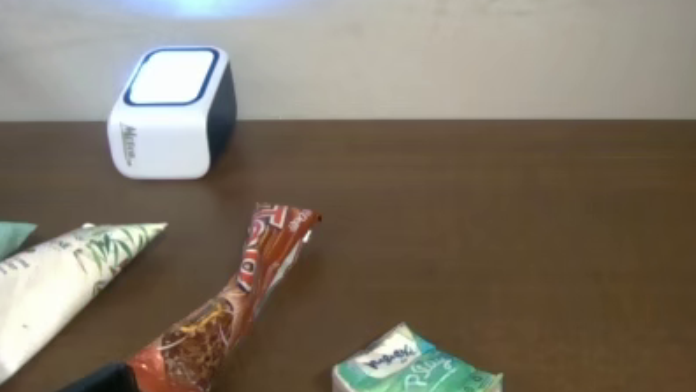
1. The point at 645,290 or the point at 496,385, which one's closer?
the point at 496,385
2. The point at 336,122 or the point at 435,320, which one's closer?
the point at 435,320
3. The point at 146,391 or the point at 668,152, which one's closer?
the point at 146,391
4. Tell me the distance from the viewpoint to the point at 535,60.
about 58 cm
